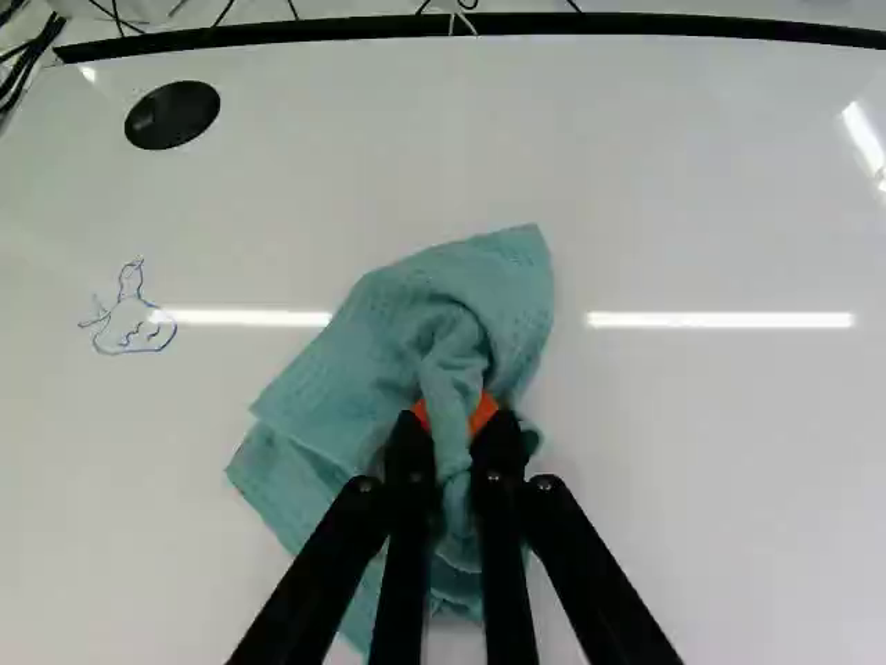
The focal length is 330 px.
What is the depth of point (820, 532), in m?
0.183
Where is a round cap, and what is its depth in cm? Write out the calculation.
Position in the image: (172, 115)
Edge pixels: (124, 131), (219, 99)
Apparent size = sqrt((219 - 124)^2 + (131 - 99)^2) = 100 px
Physical size: about 9.2 cm
Distance from the camera = focal length * physical size / apparent size = 330 * 9.2 / 100 = 30.4 cm
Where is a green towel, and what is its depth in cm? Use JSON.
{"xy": [374, 360], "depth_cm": 18.8}
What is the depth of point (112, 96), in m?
0.308
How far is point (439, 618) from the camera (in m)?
0.170
